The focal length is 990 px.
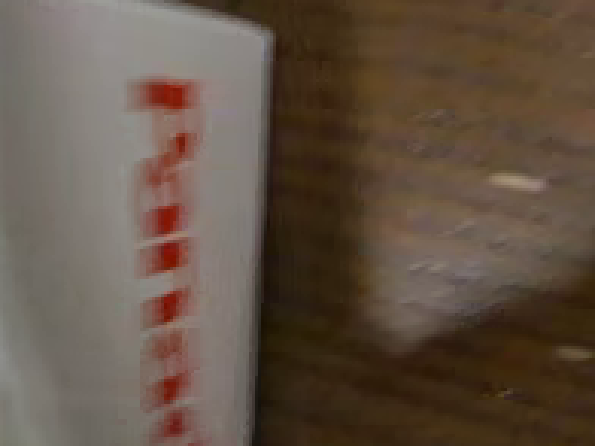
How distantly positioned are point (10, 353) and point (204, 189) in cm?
3.2

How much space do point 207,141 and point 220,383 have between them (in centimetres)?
2.5

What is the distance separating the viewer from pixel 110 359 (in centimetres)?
8.0

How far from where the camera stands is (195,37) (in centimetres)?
9.3

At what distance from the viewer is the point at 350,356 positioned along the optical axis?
4.30 inches

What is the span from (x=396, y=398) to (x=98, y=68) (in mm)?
51

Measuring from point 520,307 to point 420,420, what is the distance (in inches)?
0.66

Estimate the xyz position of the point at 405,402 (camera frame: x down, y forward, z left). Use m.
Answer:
(0.020, 0.107, -0.012)

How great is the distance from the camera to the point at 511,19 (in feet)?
0.33

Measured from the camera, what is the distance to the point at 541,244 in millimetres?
100

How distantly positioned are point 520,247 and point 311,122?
26 millimetres

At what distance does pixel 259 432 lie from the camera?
114mm

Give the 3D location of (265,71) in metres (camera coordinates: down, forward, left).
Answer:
(-0.017, 0.109, 0.004)

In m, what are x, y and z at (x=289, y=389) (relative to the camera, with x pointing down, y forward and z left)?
(0.019, 0.112, 0.001)

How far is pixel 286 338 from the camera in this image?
0.11 meters

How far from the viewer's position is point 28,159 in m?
0.07

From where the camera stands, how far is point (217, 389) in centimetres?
10.1
